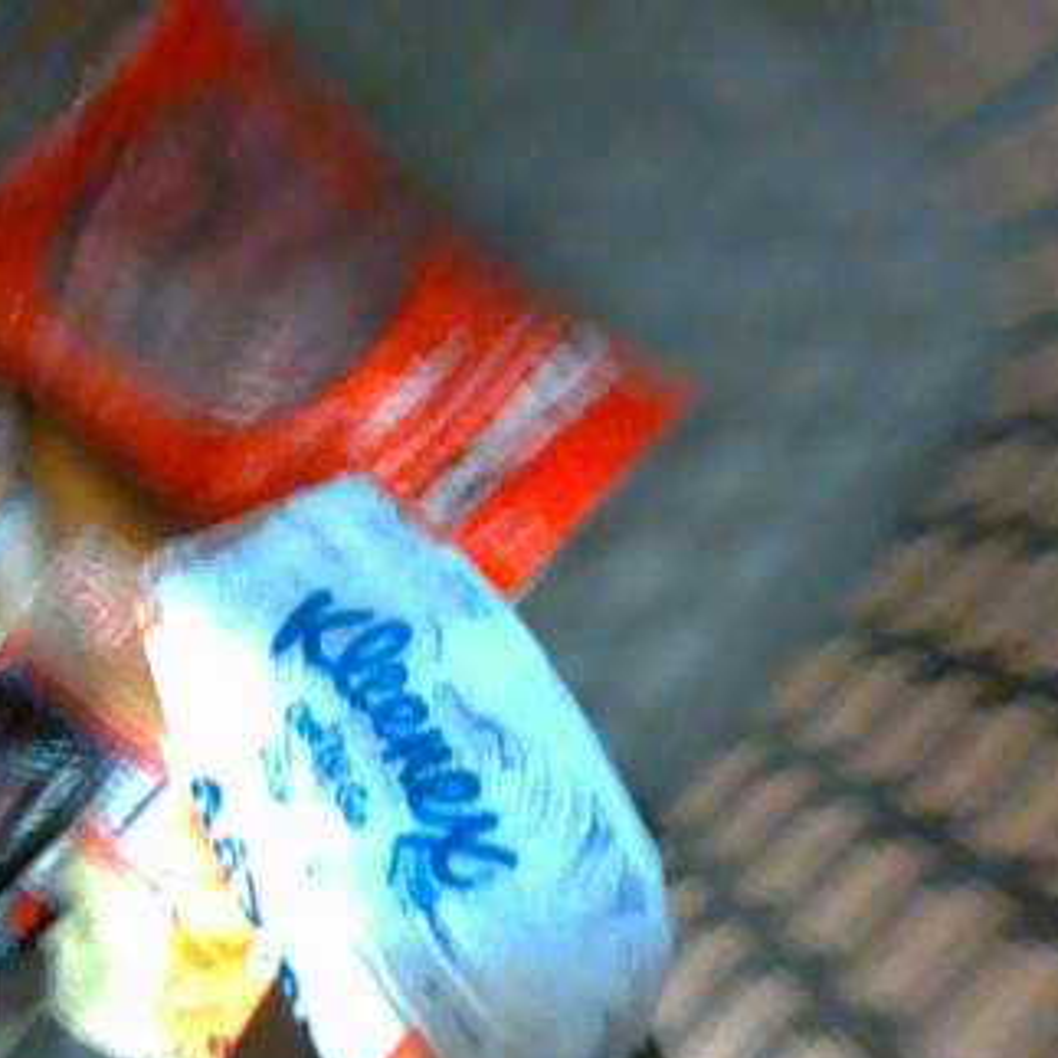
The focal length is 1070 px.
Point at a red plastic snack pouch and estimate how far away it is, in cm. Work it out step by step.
Location: (201, 273)
Edge pixels: (42, 141), (539, 568)
Size in pixels = √((539 - 42)² + (568 - 141)²) = 655 px
True size ≈ 15.6 cm
Distance from the camera = focal length · true size / size in pixels = 1070 · 15.6 / 655 = 25.5 cm
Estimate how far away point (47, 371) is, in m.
0.249
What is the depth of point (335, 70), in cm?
27.7
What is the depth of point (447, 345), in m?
0.259
